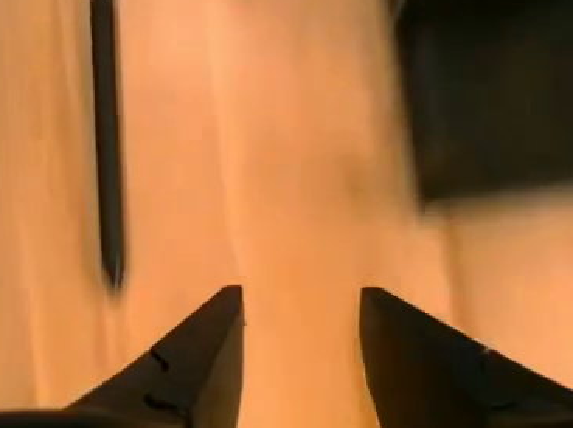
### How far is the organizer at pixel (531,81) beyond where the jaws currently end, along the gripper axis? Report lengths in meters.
Around 0.125 m

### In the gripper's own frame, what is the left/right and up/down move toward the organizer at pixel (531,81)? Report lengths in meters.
0.104 m right; 0.036 m up

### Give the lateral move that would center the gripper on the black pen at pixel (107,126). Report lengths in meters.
0.076 m left

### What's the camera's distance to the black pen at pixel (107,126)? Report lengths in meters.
Around 0.213 m

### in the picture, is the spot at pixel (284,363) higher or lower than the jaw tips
Lower

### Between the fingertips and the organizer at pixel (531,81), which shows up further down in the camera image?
The fingertips

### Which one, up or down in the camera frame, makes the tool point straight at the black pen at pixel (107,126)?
Up

